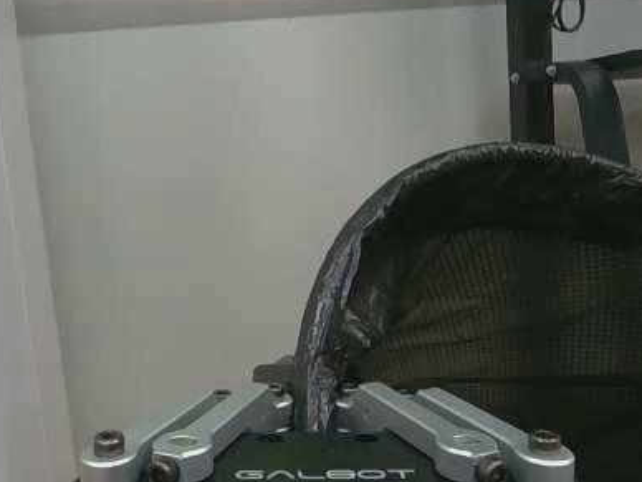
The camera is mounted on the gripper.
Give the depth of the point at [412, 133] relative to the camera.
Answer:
It's roughly 0.954 m from the lens.
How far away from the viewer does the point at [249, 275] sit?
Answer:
About 0.924 m.
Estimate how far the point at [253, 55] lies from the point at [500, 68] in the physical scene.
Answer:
They're about 0.368 m apart.
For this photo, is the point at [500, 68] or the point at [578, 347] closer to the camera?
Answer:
The point at [578, 347], I think.
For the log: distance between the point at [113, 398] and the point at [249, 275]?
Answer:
I get 0.257 m.
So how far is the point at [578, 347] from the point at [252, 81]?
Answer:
Around 0.681 m.
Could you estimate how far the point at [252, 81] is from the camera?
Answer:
Maybe 0.885 m.
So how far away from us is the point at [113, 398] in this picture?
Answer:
I'd say 0.900 m.
